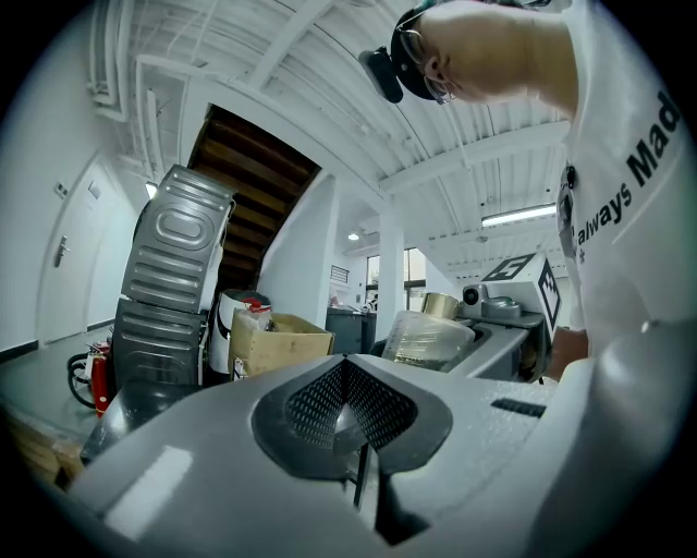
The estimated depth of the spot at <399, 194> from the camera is 3.0 meters.
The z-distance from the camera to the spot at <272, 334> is 1.1 meters.
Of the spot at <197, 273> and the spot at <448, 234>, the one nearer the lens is the spot at <197, 273>.
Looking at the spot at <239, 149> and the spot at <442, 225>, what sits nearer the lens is the spot at <239, 149>.
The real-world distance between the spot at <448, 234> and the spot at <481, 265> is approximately 3.4 meters.
